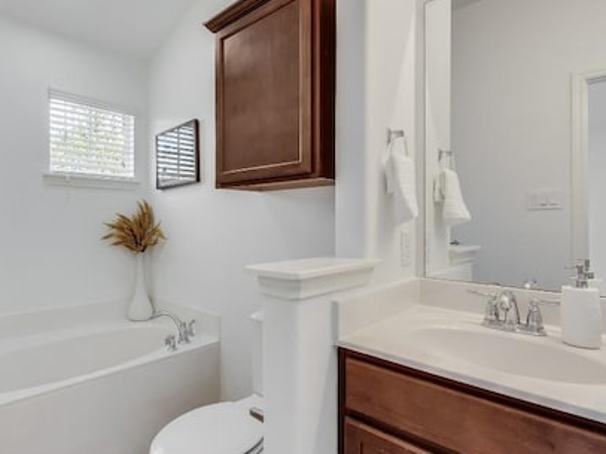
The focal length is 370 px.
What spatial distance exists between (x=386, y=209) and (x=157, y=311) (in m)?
2.00

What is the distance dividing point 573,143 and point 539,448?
3.11 ft

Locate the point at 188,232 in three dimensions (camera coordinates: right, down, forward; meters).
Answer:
(-0.78, 0.04, 2.39)

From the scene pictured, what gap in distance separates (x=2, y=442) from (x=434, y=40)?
2390 mm

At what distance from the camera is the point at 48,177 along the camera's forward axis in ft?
7.21

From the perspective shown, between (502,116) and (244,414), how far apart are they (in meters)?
1.52

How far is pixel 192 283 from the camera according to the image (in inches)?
93.4

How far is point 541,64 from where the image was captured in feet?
4.40

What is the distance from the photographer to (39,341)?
2.08 m

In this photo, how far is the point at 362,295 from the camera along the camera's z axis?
3.90 feet

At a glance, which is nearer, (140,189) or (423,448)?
(423,448)

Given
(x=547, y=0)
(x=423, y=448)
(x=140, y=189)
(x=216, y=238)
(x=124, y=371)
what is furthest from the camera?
(x=140, y=189)

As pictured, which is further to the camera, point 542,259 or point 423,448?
point 542,259

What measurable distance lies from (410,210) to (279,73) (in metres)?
0.70

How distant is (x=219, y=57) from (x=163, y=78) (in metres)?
1.16

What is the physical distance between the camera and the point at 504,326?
1242mm

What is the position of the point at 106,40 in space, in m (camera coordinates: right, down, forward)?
(-1.37, -1.29, 2.36)

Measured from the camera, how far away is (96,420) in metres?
1.68

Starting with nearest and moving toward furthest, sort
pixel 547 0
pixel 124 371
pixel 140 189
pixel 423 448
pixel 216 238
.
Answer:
pixel 423 448 → pixel 547 0 → pixel 124 371 → pixel 216 238 → pixel 140 189

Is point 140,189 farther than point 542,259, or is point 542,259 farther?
point 140,189

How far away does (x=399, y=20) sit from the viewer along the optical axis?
1.41 metres

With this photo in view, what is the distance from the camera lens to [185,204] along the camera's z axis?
7.94 ft

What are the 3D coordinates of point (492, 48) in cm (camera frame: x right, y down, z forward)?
(67, -65, 143)
